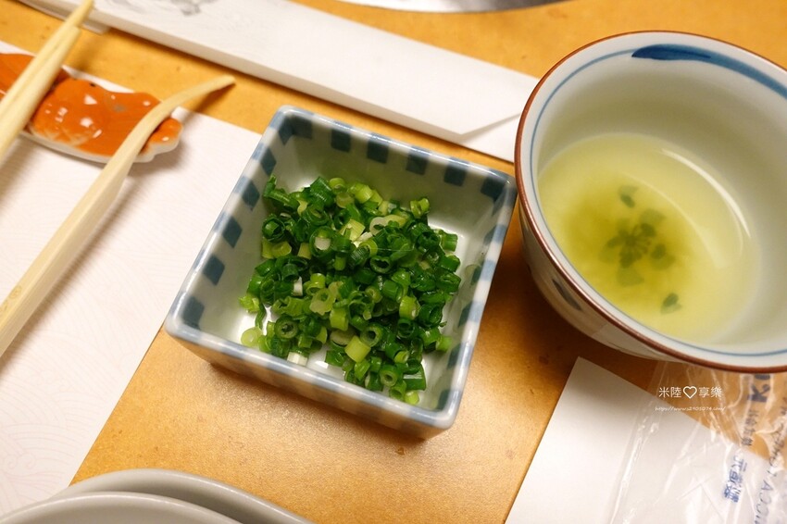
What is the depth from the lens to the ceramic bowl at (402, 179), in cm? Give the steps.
Opposite edges: (213, 225), (483, 314)
Real size across the line of sight ≈ 9.0 cm
Size in the image = √((483 − 213)² + (314 − 225)²) = 284 px
Focal length ≈ 520 px
Depth = focal length × real size ÷ size in the image = 520 × 9.0 ÷ 284 = 16.5 cm
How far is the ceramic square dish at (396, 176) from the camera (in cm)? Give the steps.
Opposite edges: (208, 235), (480, 326)
Real size across the line of sight ≈ 9.0 cm
Size in the image = √((480 − 208)² + (326 − 235)²) = 287 px
Depth = focal length × real size ÷ size in the image = 520 × 9.0 ÷ 287 = 16.3 cm
